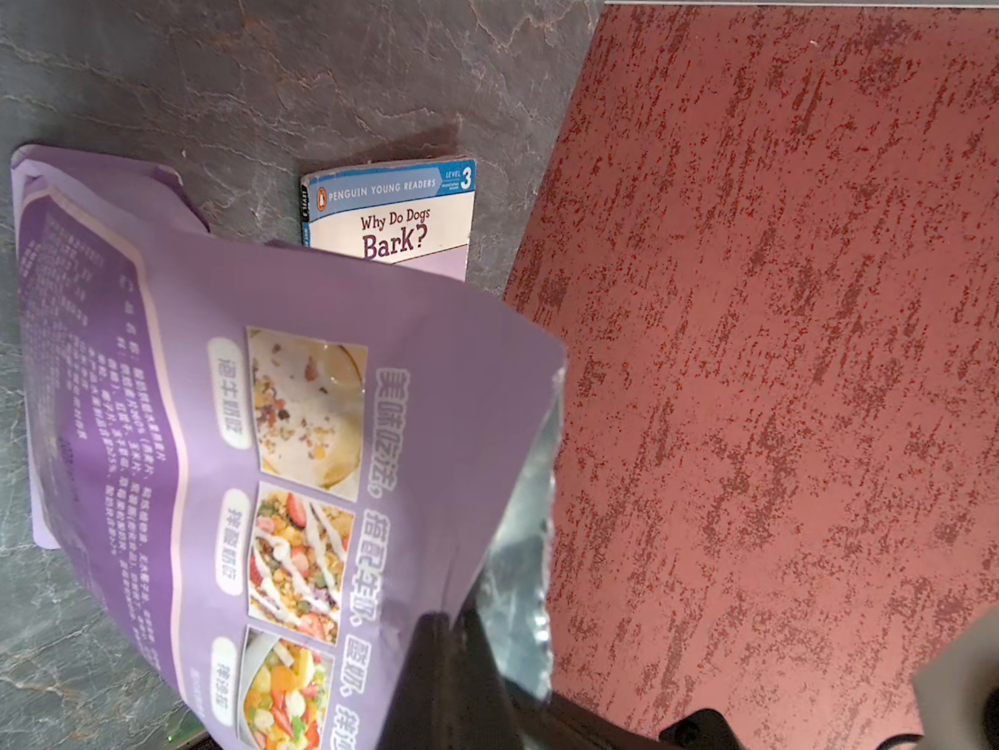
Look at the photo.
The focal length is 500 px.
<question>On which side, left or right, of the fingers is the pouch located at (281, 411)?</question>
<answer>Left.</answer>
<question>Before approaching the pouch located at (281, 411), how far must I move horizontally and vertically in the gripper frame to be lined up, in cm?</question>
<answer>Left: 3.7 cm and up: 2.7 cm.</answer>
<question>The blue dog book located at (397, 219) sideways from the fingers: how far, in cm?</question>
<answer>Left: 3.5 cm.</answer>
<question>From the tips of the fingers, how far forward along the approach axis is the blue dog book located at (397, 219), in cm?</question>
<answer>28.6 cm.</answer>
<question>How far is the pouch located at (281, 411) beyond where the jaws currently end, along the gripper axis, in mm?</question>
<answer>32 mm.</answer>
